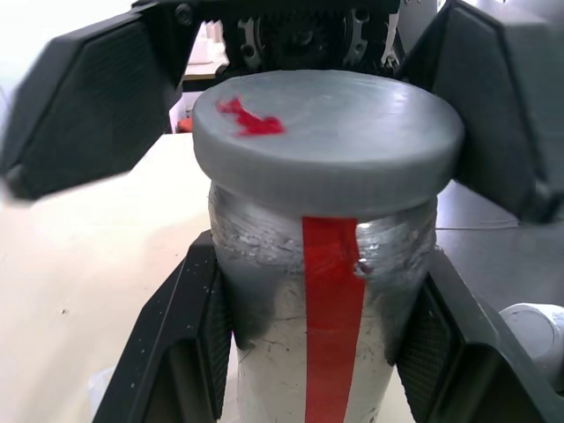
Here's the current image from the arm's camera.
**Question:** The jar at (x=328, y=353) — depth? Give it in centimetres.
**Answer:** 6.5 cm

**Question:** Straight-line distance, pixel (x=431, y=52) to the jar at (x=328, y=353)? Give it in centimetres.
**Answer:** 6.4 cm

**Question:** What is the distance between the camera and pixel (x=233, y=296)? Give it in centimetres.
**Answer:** 6.9 cm

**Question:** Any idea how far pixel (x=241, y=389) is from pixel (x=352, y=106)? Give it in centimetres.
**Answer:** 7.3 cm

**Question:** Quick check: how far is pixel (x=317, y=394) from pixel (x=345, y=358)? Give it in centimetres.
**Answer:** 1.3 cm

